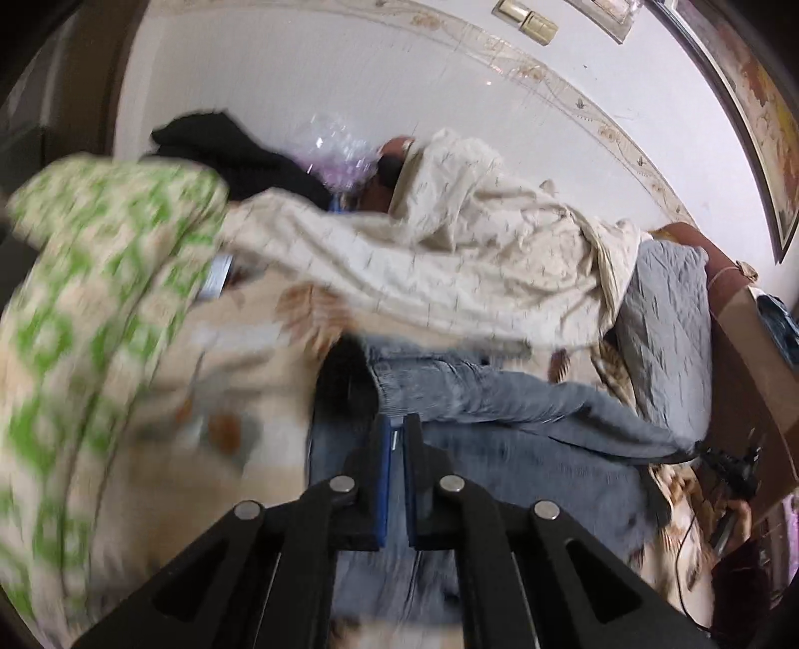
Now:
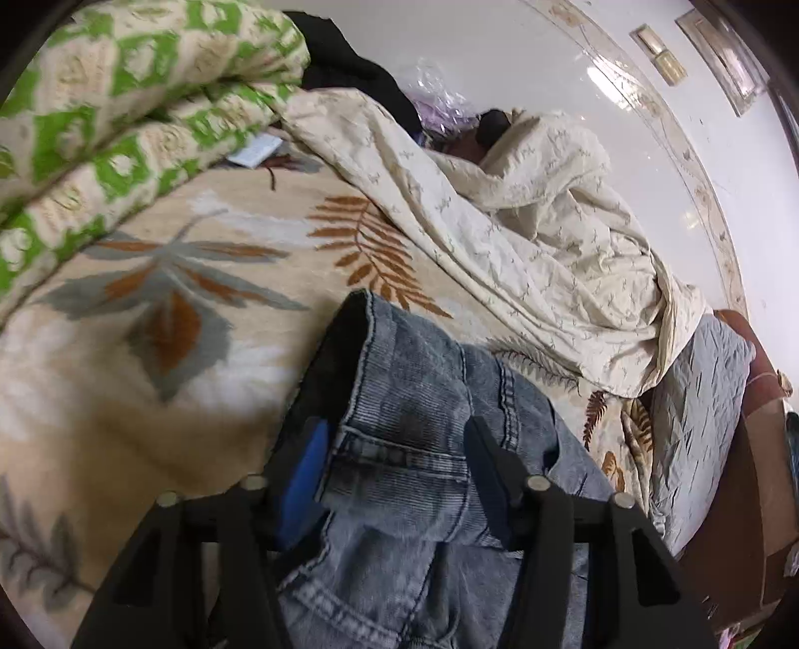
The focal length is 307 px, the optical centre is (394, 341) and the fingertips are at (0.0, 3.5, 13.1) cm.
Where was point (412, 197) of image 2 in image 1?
[343, 266]
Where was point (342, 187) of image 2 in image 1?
[287, 285]
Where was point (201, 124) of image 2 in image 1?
[175, 280]
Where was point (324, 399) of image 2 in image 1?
[332, 432]
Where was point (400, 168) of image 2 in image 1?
[325, 247]
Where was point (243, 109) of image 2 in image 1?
[195, 254]
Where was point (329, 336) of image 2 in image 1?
[317, 399]
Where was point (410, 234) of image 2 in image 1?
[349, 299]
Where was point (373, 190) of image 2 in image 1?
[311, 275]
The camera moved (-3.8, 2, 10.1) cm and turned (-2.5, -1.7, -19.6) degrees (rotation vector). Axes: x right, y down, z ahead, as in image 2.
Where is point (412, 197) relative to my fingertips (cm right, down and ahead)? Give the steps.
Match in image 1: (343, 266)
Lens distortion: too large to triangulate
Depth by eye ~ 30.1 cm
Right of the camera ~ 1.9 cm
Down from the camera ~ -15.3 cm
Offset = (right, down, depth) - fingertips = (1.9, -15.3, 30.1) - (0.0, 3.5, 13.1) = (1.9, -18.8, 17.0) cm
Would the fingertips close on that exact spot? no
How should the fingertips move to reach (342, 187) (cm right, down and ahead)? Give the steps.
Match in image 1: (287, 285)
Lens distortion: too large to triangulate
Depth by eye ~ 28.1 cm
Right of the camera ~ -5.3 cm
Down from the camera ~ -15.7 cm
Offset = (right, down, depth) - fingertips = (-5.3, -15.7, 28.1) - (0.0, 3.5, 13.1) = (-5.3, -19.2, 15.0) cm
Would the fingertips close on that exact spot? no
